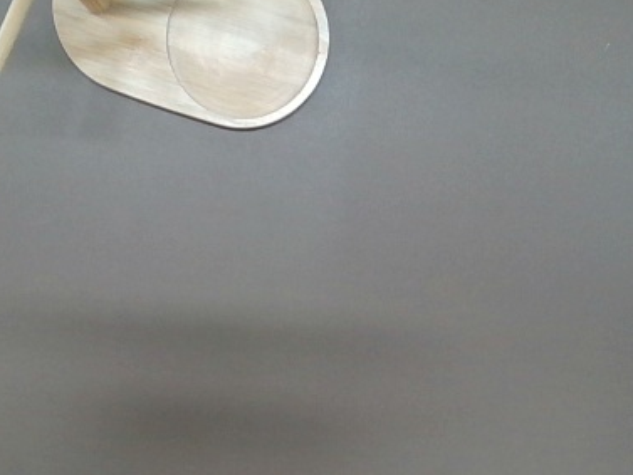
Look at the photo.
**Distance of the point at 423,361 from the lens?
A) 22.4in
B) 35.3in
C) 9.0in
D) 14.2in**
A

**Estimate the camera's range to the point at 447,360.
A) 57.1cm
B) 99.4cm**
A

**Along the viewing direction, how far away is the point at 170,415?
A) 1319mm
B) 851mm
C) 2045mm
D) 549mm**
D

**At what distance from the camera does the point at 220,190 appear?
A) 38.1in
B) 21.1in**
B

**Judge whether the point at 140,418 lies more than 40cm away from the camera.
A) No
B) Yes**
B

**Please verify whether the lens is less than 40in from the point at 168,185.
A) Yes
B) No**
A

